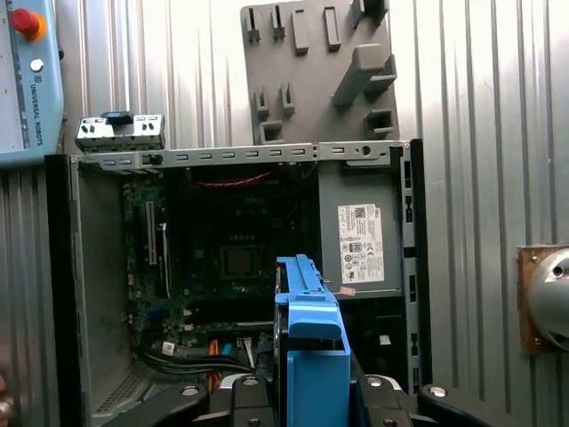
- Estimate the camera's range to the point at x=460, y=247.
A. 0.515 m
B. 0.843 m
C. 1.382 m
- A.
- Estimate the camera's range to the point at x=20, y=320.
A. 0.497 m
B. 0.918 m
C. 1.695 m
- A.
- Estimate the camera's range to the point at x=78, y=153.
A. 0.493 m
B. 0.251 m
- A.
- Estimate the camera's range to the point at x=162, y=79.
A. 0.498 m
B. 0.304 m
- A.
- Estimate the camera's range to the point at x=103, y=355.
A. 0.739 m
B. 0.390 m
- B.
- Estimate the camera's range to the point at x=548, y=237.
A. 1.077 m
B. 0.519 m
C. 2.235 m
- B.
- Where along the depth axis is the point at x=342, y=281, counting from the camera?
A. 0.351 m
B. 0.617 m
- A.
